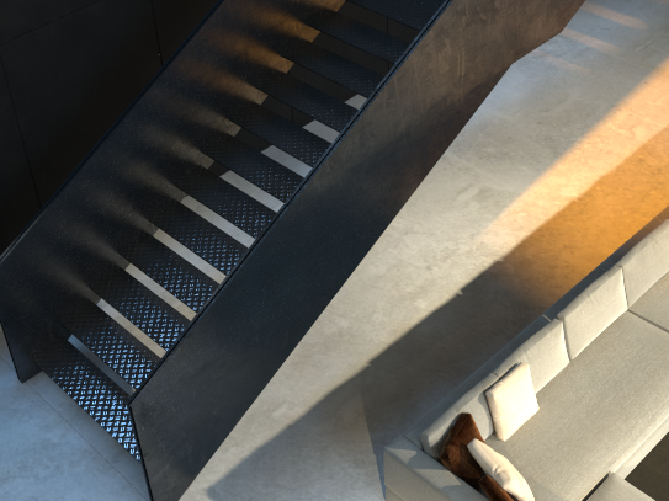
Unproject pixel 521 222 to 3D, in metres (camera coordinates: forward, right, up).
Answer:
(9.57, 1.64, 0.26)

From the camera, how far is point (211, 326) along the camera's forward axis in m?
6.94

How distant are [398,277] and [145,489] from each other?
2.76 m

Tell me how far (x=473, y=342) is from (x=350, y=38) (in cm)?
261

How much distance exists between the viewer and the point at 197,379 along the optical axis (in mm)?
7084

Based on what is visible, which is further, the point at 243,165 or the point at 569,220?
the point at 569,220

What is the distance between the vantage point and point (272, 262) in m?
7.10

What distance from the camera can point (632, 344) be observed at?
7.89 m

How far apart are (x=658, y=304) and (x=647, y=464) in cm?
124

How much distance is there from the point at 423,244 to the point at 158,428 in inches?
129

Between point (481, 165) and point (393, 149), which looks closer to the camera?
point (393, 149)

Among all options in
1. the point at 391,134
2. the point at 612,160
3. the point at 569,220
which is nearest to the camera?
the point at 391,134

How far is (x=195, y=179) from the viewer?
8.69 metres

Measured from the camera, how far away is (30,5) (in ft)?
26.0

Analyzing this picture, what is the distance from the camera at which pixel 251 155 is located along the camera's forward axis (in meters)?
8.62

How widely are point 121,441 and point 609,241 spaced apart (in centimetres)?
439

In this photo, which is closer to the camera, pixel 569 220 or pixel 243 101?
pixel 243 101

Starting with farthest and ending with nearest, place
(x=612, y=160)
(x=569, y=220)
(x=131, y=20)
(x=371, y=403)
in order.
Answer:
1. (x=612, y=160)
2. (x=569, y=220)
3. (x=131, y=20)
4. (x=371, y=403)

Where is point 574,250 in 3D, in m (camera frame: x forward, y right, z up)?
(9.26, 2.03, 0.01)

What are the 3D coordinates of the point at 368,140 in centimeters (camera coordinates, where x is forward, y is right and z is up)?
(726, 23, 74)

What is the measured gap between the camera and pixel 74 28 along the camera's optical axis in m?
8.30

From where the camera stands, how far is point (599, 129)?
1056cm

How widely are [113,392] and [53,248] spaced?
3.80 feet
